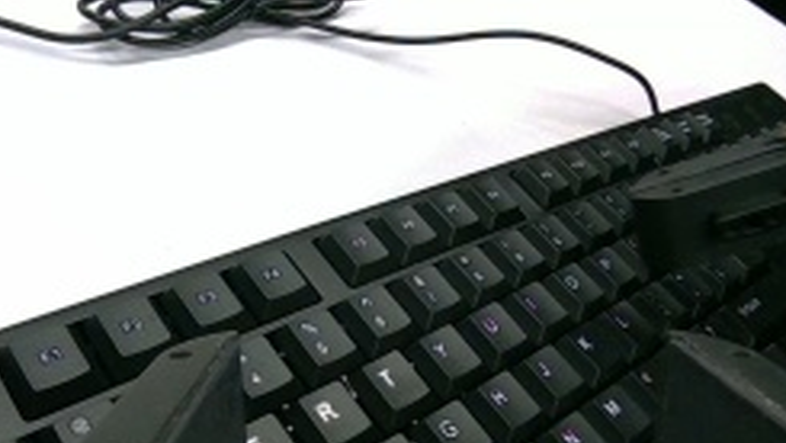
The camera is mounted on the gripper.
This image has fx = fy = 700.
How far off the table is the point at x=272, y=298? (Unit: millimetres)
24

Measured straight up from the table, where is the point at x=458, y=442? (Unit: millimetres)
22

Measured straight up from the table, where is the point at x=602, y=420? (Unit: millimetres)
20

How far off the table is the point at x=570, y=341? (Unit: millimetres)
22

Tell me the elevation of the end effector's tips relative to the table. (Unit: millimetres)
68

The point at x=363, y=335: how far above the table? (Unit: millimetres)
21

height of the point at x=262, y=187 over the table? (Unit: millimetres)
0

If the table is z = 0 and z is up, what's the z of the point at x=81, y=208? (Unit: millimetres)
0

